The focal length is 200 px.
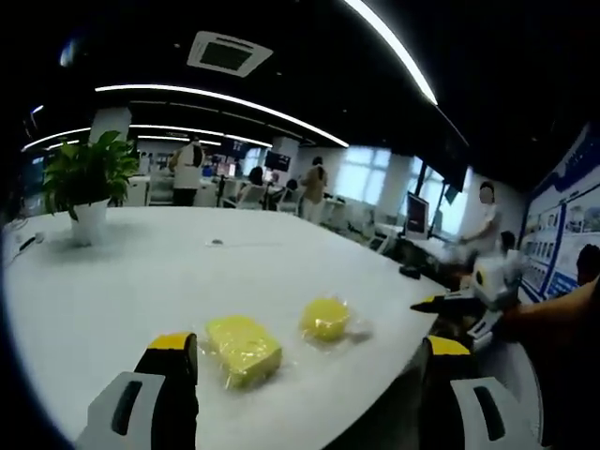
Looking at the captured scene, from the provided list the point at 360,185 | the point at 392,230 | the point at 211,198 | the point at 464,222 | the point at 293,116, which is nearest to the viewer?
the point at 392,230

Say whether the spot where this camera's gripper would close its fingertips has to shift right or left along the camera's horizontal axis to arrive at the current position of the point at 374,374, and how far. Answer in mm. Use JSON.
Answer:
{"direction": "right", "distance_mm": 101}

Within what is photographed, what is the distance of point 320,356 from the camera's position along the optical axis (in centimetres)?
26.9

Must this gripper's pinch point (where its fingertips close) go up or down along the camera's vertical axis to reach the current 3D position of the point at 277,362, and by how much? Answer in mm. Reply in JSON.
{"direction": "down", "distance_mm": 100}

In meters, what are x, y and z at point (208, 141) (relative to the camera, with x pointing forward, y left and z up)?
(4.945, 3.154, 3.266)

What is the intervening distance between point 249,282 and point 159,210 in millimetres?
758

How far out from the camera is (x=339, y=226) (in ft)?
15.800

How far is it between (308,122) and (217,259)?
4.563m

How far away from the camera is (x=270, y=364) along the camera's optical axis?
21.1 cm

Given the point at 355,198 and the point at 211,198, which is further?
the point at 355,198

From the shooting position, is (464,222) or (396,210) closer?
(464,222)

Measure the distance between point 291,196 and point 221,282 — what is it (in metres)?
3.067

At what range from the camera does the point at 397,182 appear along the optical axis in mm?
4276

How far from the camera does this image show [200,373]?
18.0 centimetres

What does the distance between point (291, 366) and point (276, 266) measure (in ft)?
1.071

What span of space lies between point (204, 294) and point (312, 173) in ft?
11.566

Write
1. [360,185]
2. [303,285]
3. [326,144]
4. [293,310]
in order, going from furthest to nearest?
[326,144] > [360,185] > [303,285] > [293,310]

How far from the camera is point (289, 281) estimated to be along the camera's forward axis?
0.477 m

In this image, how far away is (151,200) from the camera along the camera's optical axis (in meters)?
2.176

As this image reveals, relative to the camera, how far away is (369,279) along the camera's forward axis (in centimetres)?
60.1

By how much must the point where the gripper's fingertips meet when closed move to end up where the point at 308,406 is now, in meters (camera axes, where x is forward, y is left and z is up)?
(0.056, -0.001, -0.141)

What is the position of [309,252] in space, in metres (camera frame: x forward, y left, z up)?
(0.718, 0.001, -0.024)

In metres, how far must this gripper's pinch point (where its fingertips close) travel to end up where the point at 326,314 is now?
0.202

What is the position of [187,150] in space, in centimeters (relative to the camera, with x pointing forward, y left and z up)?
(202.0, 160.4, 125.7)

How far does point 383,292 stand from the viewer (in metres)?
0.534

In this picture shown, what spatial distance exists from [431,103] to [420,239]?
75.4cm

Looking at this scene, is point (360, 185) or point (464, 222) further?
point (360, 185)
